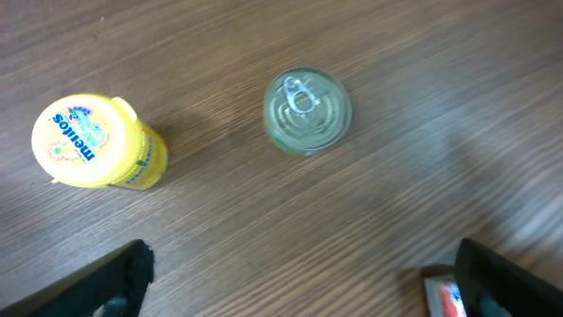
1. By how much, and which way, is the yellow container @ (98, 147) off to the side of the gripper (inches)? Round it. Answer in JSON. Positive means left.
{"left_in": 5}
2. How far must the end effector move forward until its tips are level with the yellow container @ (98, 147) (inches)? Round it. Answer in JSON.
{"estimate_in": 3}
